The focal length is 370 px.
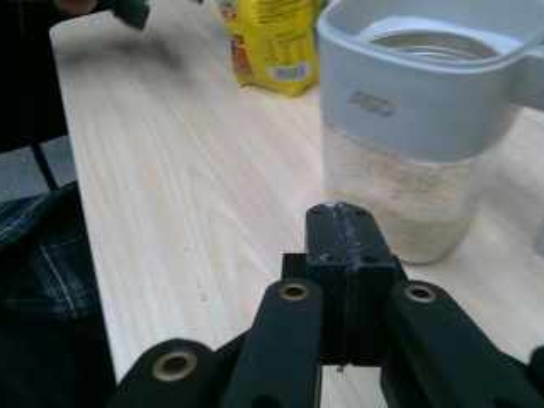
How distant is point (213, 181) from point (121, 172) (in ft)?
0.219

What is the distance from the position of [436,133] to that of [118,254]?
17.2 centimetres

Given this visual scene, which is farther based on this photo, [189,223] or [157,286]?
[189,223]

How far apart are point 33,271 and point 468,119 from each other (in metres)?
0.320

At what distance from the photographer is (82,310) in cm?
29.2

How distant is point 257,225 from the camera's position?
0.207 metres

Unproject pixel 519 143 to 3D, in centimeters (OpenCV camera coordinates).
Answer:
(15.8, -3.9, 22.4)

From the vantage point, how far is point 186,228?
21.3 centimetres

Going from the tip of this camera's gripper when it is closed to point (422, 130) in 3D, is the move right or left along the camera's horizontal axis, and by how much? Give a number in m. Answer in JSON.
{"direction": "right", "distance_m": 0.033}

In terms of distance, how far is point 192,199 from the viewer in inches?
9.00

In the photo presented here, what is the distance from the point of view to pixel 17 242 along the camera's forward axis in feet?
1.024

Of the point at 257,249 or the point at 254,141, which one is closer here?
the point at 257,249

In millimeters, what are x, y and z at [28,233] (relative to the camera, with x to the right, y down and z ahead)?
(-200, 24, 317)

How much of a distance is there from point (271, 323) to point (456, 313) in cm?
3.2

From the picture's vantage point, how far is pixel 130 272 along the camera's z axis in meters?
0.198

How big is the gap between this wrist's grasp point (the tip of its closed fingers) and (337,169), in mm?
63

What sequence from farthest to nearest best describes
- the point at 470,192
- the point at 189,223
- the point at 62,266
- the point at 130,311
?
the point at 62,266
the point at 189,223
the point at 130,311
the point at 470,192

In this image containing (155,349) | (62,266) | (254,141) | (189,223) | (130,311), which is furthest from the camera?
(62,266)

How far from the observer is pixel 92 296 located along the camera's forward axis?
29.7 centimetres

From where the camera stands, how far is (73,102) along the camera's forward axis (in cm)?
33.0

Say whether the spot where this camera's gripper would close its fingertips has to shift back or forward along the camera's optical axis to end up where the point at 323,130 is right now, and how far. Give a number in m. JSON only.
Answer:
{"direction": "forward", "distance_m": 0.053}

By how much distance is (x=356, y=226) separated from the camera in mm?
93

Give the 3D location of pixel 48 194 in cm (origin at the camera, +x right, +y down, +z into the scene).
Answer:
(-18.7, -0.8, 32.4)

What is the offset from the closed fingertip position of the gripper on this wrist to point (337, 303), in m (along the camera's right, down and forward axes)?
(-0.003, 0.015, -0.033)

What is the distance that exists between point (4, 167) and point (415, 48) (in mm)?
1584

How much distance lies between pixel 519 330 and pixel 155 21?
466 millimetres

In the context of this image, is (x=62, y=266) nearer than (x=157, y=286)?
No
